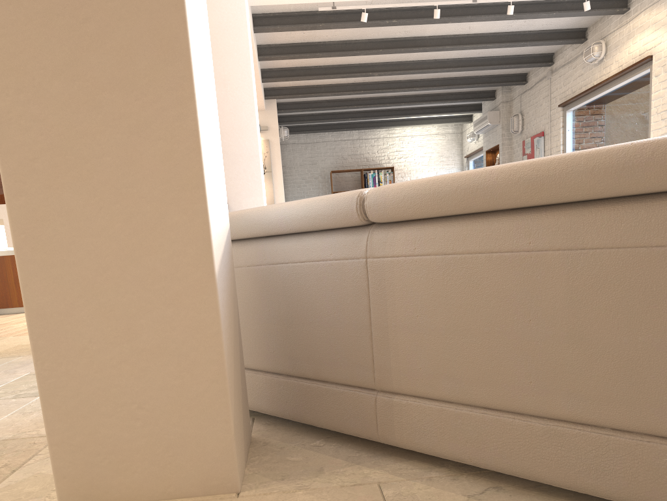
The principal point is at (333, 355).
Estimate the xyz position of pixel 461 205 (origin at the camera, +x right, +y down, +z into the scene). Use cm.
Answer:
(28, -33, 126)

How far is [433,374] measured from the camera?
1407 mm

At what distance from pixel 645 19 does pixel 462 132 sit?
20.9 ft

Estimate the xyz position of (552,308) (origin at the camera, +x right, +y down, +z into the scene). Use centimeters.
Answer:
(45, -10, 116)

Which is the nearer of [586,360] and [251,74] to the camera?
[586,360]

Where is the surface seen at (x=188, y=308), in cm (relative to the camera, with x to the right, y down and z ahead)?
(-34, -11, 134)

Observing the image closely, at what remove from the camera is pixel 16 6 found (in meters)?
1.20

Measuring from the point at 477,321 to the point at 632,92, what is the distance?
6.64 m

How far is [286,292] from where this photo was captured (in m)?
1.75

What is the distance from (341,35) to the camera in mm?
6681

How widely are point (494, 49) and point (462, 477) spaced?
306 inches

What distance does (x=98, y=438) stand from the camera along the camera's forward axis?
138 centimetres

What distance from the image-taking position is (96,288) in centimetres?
132

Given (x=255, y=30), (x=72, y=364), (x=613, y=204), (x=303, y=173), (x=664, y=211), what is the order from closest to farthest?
(x=664, y=211) → (x=613, y=204) → (x=72, y=364) → (x=255, y=30) → (x=303, y=173)

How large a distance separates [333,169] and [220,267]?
37.3ft

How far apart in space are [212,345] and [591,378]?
84 centimetres

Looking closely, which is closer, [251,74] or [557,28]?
[251,74]

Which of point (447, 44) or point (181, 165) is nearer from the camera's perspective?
point (181, 165)

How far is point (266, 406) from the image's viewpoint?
1.94 meters

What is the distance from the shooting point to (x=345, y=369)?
163 centimetres

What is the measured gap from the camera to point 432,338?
1387 millimetres

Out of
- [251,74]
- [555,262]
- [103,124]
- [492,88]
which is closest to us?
[555,262]

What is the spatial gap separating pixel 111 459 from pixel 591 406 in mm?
1104
